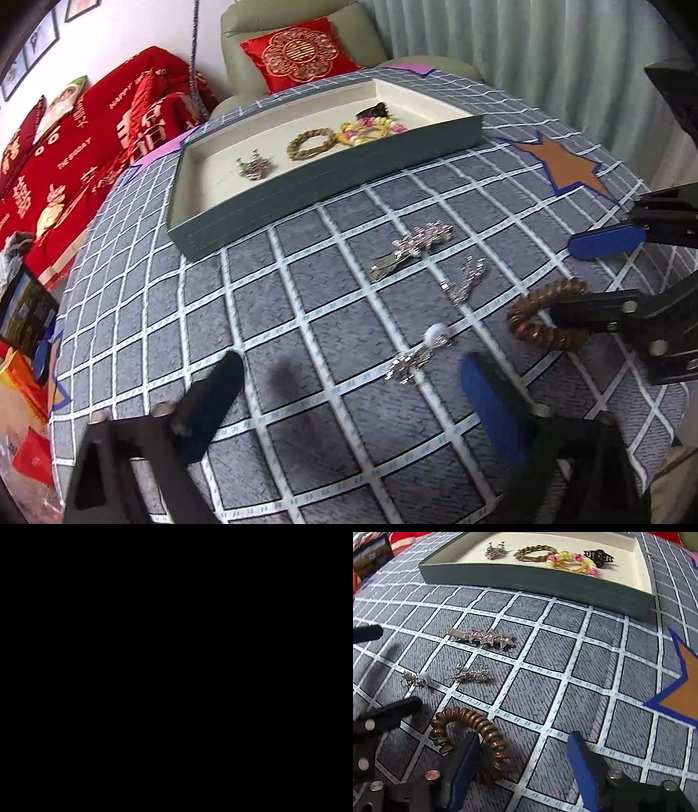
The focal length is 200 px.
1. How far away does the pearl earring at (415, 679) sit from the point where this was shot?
approx. 15.7 cm
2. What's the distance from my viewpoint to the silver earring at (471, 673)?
approx. 15.7 cm
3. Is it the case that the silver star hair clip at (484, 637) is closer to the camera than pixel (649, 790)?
no
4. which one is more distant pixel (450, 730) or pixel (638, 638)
pixel (638, 638)
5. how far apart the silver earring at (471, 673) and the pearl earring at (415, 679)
approx. 5.5 cm
